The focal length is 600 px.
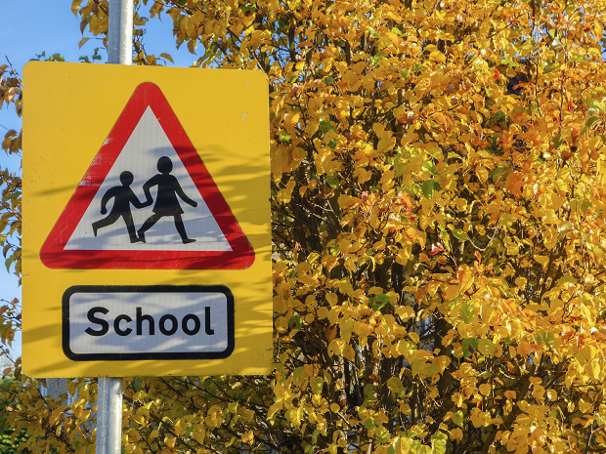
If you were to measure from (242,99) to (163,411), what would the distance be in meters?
3.12

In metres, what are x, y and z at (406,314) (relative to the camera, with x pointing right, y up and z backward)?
(0.54, -0.46, -3.13)

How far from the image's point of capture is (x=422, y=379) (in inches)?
139

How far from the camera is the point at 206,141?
181cm

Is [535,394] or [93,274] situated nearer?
[93,274]

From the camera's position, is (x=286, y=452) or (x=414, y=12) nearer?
(x=414, y=12)

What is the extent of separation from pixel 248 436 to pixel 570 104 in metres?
2.61

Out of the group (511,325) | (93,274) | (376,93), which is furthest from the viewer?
(376,93)

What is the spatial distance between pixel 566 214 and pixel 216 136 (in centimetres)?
221

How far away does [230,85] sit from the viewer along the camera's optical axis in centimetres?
187

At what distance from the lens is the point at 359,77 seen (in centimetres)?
325

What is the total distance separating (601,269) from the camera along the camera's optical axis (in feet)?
11.0

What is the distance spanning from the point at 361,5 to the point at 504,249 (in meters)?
1.70

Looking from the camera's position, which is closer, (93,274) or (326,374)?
(93,274)

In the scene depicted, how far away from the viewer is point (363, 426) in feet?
12.0

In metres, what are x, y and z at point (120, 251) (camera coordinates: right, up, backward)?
(-0.52, -0.07, -1.70)

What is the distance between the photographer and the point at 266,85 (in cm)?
190

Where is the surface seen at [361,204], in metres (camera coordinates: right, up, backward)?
(0.28, 0.11, -2.94)

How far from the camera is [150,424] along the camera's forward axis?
421 centimetres

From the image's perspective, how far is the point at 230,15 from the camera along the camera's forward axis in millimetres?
3805

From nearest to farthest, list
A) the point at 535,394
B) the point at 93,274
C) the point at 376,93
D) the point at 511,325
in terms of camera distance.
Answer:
1. the point at 93,274
2. the point at 511,325
3. the point at 535,394
4. the point at 376,93

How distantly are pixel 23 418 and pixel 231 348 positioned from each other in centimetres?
351

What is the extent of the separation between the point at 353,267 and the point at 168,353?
143 cm
